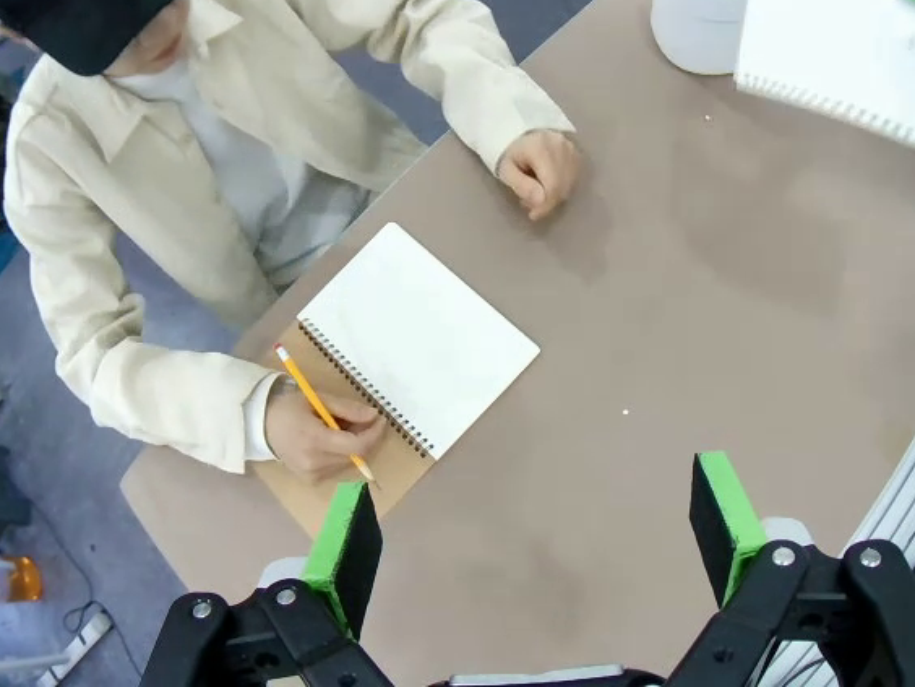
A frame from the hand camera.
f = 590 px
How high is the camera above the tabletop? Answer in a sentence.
It's 53.4 centimeters up.
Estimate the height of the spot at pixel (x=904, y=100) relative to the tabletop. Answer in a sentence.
It's 25.8 centimeters up.
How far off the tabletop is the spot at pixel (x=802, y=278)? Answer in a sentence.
Its height is 0.0 centimeters.
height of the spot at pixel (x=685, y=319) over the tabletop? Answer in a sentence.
Its height is 0.0 centimeters.
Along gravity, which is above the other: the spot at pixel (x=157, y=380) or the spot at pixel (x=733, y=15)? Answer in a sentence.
It's the spot at pixel (x=733, y=15).
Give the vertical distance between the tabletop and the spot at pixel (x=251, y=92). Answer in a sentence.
Its height is 13.6 centimeters.
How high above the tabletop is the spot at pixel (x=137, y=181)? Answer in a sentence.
It's 15.1 centimeters up.
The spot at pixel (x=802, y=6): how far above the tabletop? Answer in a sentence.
Its height is 26.7 centimeters.
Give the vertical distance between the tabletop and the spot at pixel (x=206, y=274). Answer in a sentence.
Its height is 1.6 centimeters.
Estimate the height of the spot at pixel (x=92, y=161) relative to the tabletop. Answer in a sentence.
Its height is 19.4 centimeters.
